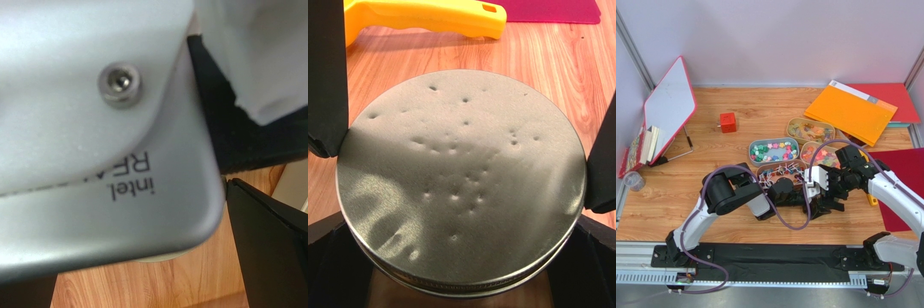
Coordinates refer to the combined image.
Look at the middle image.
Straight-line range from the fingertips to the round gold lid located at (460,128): 6 centimeters.
